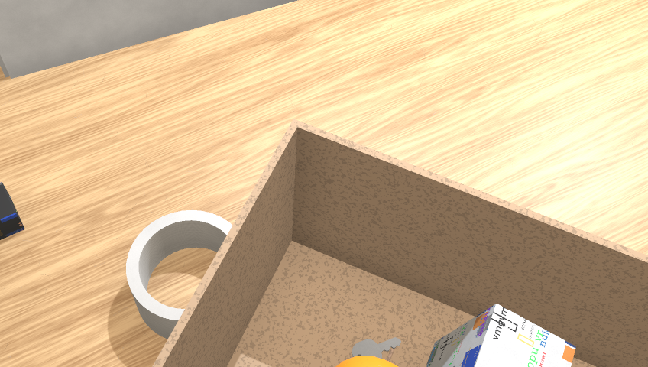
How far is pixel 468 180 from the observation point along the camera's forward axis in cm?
71.6

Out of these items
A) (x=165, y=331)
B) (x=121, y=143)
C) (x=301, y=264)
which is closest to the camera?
(x=165, y=331)

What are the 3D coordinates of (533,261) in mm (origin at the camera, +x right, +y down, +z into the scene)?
(146, 54, 540)

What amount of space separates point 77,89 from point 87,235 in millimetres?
161

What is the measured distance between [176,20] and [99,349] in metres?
0.336

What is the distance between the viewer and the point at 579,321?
0.580 meters

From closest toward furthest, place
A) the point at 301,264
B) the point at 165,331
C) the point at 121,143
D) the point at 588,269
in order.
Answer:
the point at 588,269 < the point at 165,331 < the point at 301,264 < the point at 121,143

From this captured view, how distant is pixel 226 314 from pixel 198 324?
0.064m

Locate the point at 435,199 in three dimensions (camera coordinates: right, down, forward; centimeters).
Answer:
(7.6, 1.1, 52.9)

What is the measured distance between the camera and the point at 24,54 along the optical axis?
0.730m

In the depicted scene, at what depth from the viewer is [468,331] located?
1.796ft

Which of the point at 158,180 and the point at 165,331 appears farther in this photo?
the point at 158,180

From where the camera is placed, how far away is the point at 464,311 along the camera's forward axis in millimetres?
643

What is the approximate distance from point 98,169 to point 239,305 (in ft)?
0.716

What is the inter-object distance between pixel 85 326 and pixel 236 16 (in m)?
0.355

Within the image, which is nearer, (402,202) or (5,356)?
(402,202)

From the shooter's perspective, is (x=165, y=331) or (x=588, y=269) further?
(x=165, y=331)

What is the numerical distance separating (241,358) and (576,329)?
260 millimetres

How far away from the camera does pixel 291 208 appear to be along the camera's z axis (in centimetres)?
61.5

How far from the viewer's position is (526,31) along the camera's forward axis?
2.686 feet

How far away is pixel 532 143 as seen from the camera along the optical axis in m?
0.743

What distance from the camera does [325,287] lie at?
649mm

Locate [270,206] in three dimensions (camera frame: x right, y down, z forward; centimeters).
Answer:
(-3.7, 1.6, 54.0)
